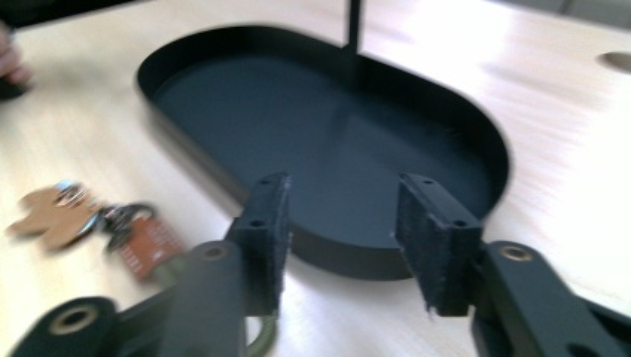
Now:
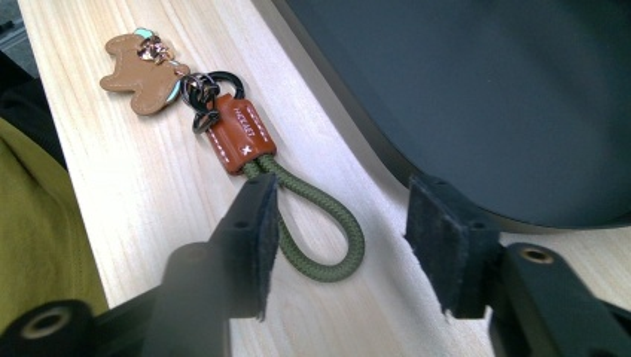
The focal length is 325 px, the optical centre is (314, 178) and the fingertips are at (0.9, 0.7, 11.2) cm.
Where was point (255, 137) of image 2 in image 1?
[165, 244]
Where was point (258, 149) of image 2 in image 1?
[168, 253]
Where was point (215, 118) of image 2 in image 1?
[127, 235]
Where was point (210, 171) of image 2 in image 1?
[118, 289]
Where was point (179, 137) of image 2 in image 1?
[88, 264]
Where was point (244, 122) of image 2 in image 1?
[156, 234]
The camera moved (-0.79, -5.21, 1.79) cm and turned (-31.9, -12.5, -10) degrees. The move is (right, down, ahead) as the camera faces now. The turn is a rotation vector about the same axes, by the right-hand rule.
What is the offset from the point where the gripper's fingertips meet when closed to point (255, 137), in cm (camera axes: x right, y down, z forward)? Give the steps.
Same point in image 1: (165, 244)
Lens distortion: small
Without the rotation = (165, 244) rotated by (31.9, 12.5, 10) degrees = (246, 38)
Shift in y = 38 - 137 = -99 px
Pixels from centre = 38 - 178 = -140 px
Depth = (focal length × move down - pixels from centre × move ahead) / shift = (325 × (-5.21) - (-140) × 1.79) / (-99) = (-1693.25 - (-250.6)) / (-99) = -1442.65 / (-99) = 14.6 cm
Right of the camera = (x - centre x) × depth / focal length = (255 - 314) × 14.6 / 325 = -2.7 cm
Down from the camera = (y - centre y) × depth / focal length = (137 - 178) × 14.6 / 325 = -1.8 cm
Offset = (right, down, depth) - fingertips = (-2.7, -1.8, 14.6) - (0.9, 0.7, 11.2) = (-3.6, -2.5, 3.4) cm
Between the fingers? no
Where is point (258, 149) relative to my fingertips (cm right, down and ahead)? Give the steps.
Same point in image 1: (168, 253)
Lens distortion: small
Without the rotation = (168, 253) rotated by (31.9, 12.5, 10) degrees = (249, 48)
Shift in y = 48 - 149 = -101 px
Pixels from centre = 48 - 178 = -130 px
Depth = (focal length × move down - pixels from centre × move ahead) / shift = (325 × (-5.21) - (-130) × 1.79) / (-101) = (-1693.25 - (-232.7)) / (-101) = -1460.55 / (-101) = 14.5 cm
Right of the camera = (x - centre x) × depth / focal length = (258 - 314) × 14.5 / 325 = -2.5 cm
Down from the camera = (y - centre y) × depth / focal length = (149 - 178) × 14.5 / 325 = -1.3 cm
Offset = (right, down, depth) - fingertips = (-2.5, -1.3, 14.5) - (0.9, 0.7, 11.2) = (-3.4, -2.0, 3.3) cm
Between the fingers? no
